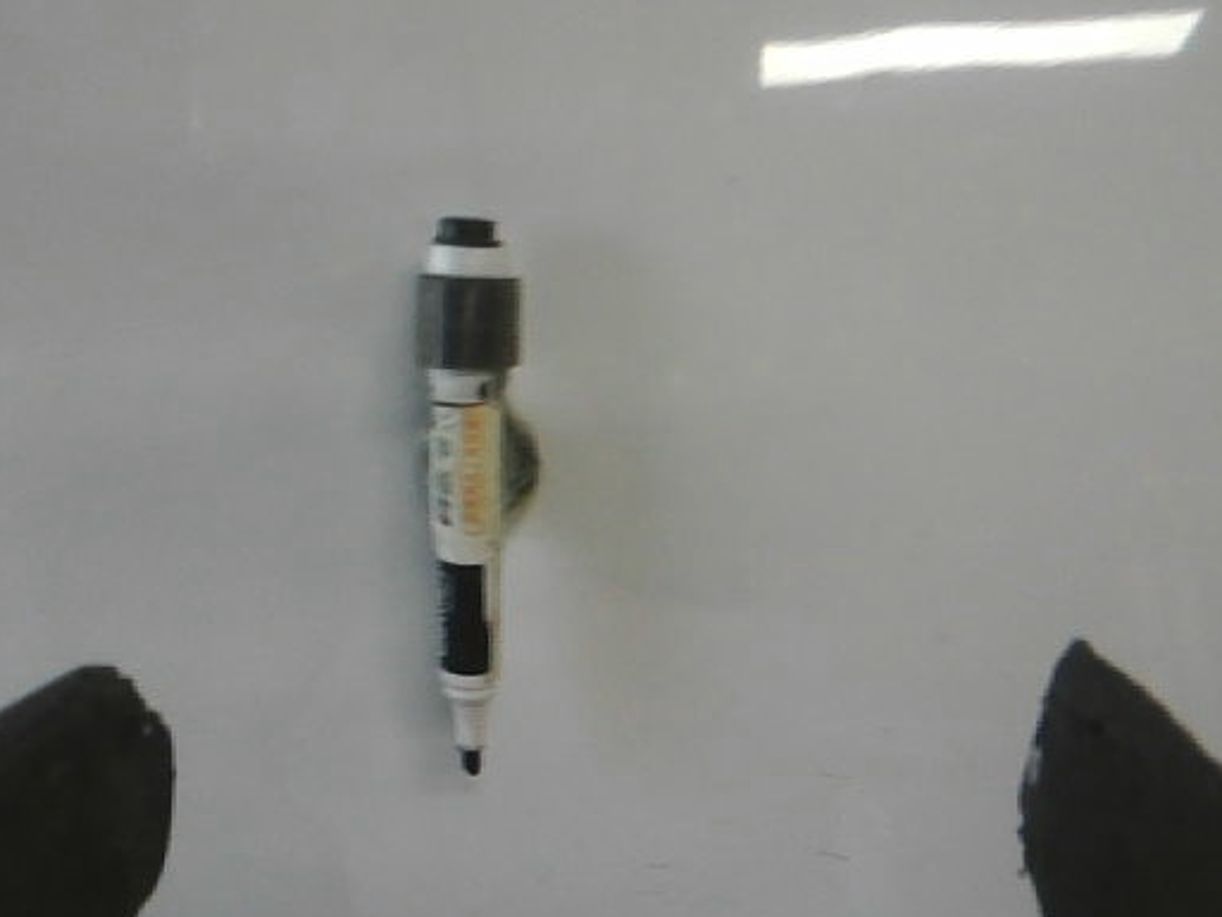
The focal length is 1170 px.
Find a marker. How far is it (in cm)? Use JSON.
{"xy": [468, 287], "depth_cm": 26.6}
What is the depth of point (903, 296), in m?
0.285
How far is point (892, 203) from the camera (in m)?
0.279
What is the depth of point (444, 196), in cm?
28.5
